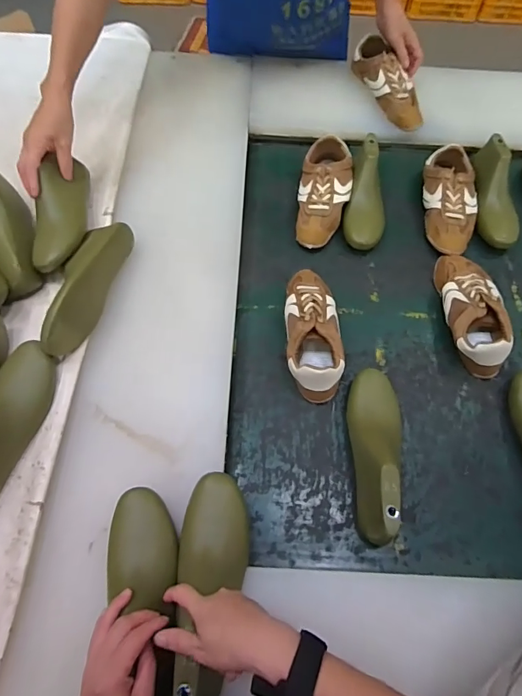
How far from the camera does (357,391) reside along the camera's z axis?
26.68 inches

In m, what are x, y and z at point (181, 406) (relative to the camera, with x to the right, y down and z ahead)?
(-0.119, 0.087, 0.639)

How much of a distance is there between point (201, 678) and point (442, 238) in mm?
786

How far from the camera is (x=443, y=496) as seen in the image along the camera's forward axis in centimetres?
63.4

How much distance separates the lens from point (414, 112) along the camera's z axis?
3.054 feet

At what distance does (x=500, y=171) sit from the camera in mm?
840

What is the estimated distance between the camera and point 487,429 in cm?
68.7

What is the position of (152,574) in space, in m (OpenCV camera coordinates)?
(-0.127, 0.265, 0.499)

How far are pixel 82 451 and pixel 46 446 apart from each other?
47 mm

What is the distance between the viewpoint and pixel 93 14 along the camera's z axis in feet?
2.304

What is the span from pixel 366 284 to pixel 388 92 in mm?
451

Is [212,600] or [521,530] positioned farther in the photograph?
[521,530]

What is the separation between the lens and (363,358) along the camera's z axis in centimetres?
73.3

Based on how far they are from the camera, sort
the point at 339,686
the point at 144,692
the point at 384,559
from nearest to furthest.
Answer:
the point at 339,686, the point at 144,692, the point at 384,559

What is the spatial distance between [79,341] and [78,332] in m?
0.013

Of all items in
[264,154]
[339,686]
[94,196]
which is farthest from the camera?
[264,154]

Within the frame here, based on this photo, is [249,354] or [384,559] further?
[249,354]

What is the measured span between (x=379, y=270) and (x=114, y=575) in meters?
0.653

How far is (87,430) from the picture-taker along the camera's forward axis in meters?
0.608

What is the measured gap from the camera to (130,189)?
811mm

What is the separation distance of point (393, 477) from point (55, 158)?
2.463ft

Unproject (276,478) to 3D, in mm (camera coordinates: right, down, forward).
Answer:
(24, 196, 641)
